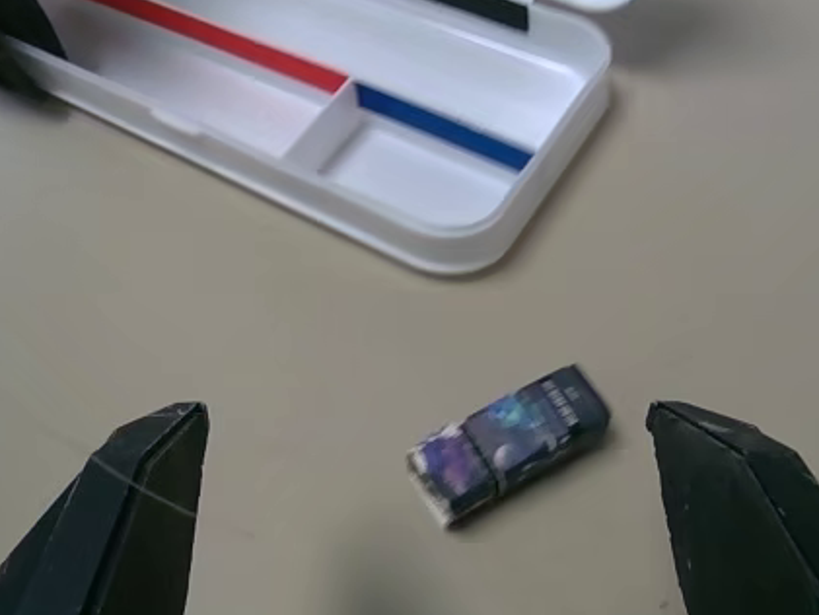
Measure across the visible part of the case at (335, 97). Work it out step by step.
Real size ≈ 17.2 cm
Opposite edges: (61, 97), (607, 97)
Size in the image = 607 - 61 = 546 px
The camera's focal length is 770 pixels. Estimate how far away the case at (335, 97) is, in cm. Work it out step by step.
Depth = focal length * real size / size in the image = 770 * 17.2 / 546 = 24.3 cm
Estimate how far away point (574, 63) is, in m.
0.222
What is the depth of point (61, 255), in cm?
22.0
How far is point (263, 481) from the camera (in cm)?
18.1
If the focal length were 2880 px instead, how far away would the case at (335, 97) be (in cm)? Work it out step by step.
Depth = focal length * real size / size in the image = 2880 * 17.2 / 546 = 90.7 cm
